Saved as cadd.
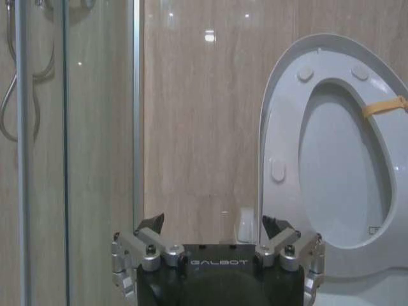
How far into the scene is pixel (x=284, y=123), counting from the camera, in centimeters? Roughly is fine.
48cm.
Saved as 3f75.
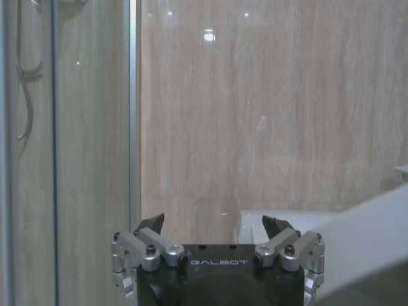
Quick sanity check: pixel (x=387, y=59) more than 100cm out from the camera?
Nope.
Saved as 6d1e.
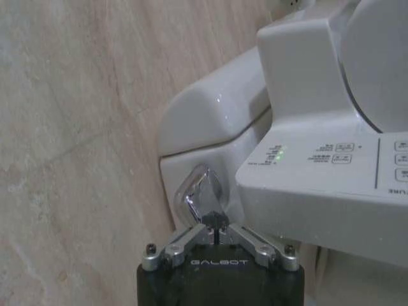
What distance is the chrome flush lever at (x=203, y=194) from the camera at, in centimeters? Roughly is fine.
24cm.
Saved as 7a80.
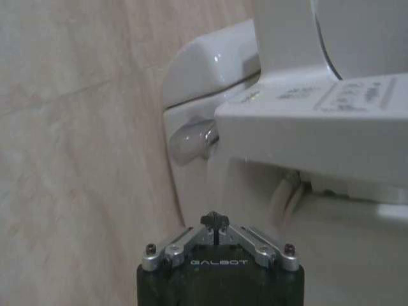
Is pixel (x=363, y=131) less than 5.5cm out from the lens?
Nope.
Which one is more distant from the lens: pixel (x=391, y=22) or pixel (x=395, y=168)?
Pixel (x=391, y=22).
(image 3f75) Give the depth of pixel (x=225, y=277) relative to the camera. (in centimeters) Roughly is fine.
11cm.
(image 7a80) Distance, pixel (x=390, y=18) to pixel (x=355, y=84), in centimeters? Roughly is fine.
5cm.
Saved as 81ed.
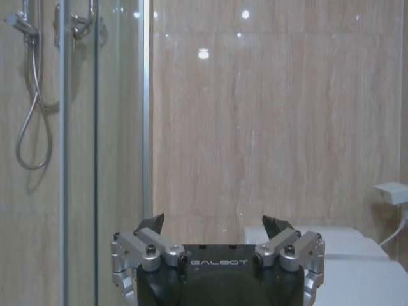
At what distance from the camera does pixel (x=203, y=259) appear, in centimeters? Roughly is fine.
12cm.
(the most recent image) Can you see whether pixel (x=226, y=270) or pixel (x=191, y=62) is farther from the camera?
Pixel (x=191, y=62).
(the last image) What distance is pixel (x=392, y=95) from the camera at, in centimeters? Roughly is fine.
68cm.
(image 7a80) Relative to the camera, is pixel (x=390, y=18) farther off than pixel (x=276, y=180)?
Nope.
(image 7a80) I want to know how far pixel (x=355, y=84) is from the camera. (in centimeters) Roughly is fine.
16cm.
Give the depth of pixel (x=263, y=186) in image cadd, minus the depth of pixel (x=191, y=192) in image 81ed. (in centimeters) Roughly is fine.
-24cm.
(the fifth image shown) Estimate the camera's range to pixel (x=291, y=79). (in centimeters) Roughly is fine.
69cm.
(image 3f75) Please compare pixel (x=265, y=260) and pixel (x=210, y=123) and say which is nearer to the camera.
Pixel (x=265, y=260).
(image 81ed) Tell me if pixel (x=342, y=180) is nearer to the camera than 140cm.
Yep.
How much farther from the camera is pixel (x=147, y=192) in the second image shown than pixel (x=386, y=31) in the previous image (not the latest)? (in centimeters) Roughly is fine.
45cm.
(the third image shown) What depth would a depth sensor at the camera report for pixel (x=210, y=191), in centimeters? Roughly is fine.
25cm.
